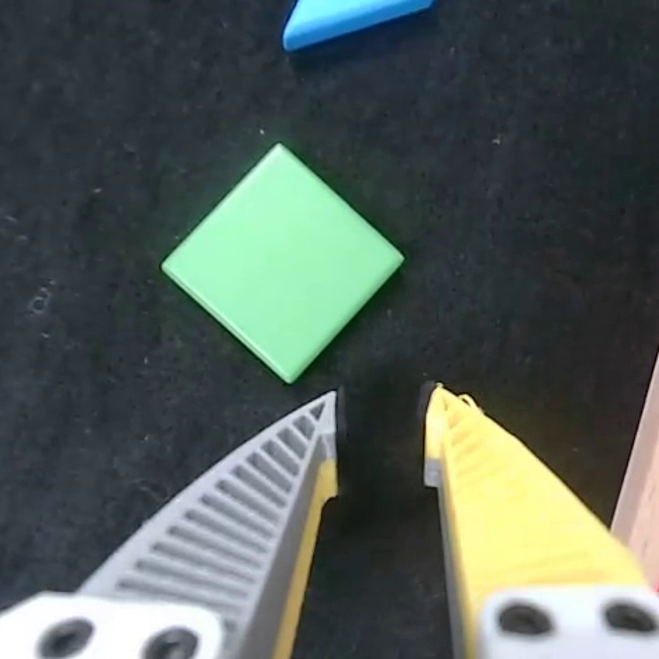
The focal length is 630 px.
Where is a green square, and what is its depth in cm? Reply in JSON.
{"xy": [281, 261], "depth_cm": 12.7}
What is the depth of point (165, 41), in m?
0.134
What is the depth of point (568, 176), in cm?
14.4
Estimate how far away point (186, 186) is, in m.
0.134
